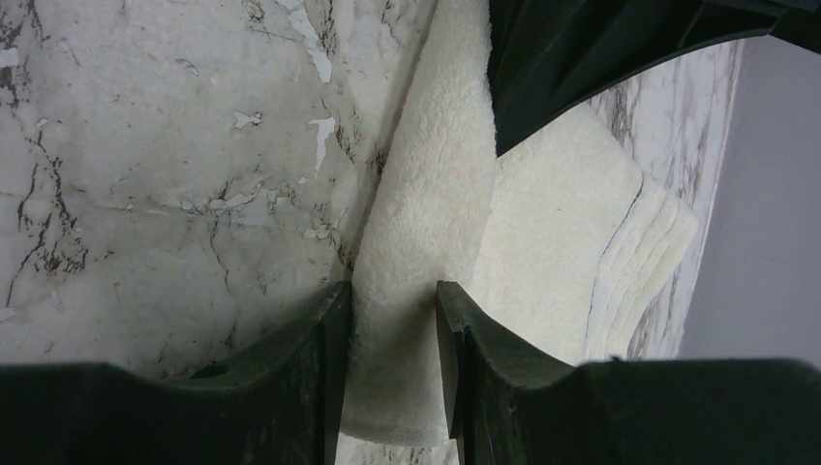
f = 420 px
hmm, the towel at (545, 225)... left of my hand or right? Right, I think.
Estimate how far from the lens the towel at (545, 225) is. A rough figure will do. The camera is 215 millimeters from the towel at (545, 225).
